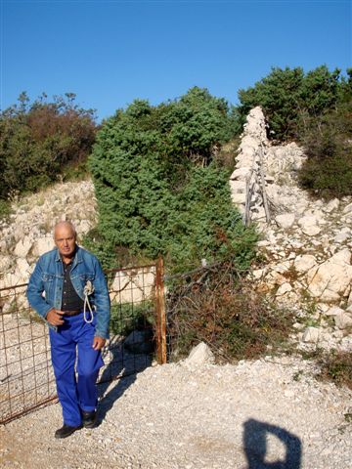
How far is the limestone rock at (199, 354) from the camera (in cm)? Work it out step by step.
Edges: (185, 360), (213, 360)
Real size ≈ 34.0 cm
Size in the image = 213 - 185 = 28 px
Focal length ≈ 440 px
Depth = focal length · real size / size in the image = 440 · 34.0 / 28 = 534.3 cm
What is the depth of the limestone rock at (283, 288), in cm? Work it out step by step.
Edges: (275, 294), (290, 285)
Real size ≈ 27.7 cm
Size in the image = √((290 - 275)² + (294 - 285)²) = 17 px
Depth = focal length · real size / size in the image = 440 · 27.7 / 17 = 716.9 cm
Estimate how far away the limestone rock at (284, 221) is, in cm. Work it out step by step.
Edges: (274, 219), (295, 219)
Real size ≈ 36.2 cm
Size in the image = 295 - 274 = 21 px
Depth = focal length · real size / size in the image = 440 · 36.2 / 21 = 758.5 cm
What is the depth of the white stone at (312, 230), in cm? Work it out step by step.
Edges: (302, 232), (320, 229)
Real size ≈ 31.8 cm
Size in the image = √((320 - 302)² + (232 - 229)²) = 18 px
Depth = focal length · real size / size in the image = 440 · 31.8 / 18 = 777.3 cm
